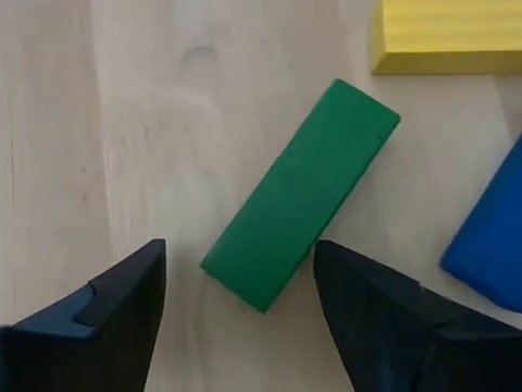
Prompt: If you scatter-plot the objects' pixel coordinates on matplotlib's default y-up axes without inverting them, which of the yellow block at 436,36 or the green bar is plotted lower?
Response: The yellow block.

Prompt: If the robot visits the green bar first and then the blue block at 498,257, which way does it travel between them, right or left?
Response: Right.

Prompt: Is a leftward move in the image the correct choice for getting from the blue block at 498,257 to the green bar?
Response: Yes.

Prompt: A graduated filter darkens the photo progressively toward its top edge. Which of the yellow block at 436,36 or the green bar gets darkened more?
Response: The yellow block.

